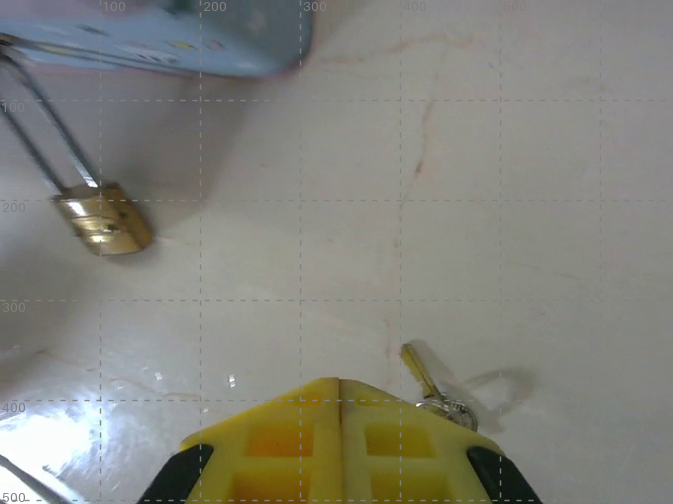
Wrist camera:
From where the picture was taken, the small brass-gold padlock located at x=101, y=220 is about 144 millimeters away.
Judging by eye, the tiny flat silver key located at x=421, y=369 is 126 millimeters from the camera.
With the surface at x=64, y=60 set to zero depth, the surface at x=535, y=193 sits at -30 millimeters.
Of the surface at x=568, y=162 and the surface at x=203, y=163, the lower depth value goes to the surface at x=568, y=162.
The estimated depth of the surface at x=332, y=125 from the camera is 126 millimeters.
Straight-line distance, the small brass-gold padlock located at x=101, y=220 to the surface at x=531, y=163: 139 millimeters.
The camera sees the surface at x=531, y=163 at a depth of 107 millimeters.
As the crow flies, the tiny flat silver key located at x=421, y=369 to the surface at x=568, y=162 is 71 millimeters.
